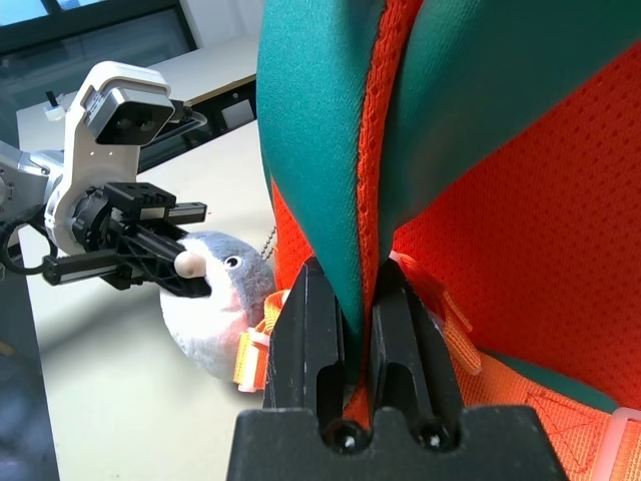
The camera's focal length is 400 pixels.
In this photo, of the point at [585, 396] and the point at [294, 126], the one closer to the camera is the point at [294, 126].
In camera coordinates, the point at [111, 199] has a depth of 26.9 centimeters.
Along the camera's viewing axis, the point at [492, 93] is 8.3 centimeters out.
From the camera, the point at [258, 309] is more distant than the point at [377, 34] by 16.0 centimeters.
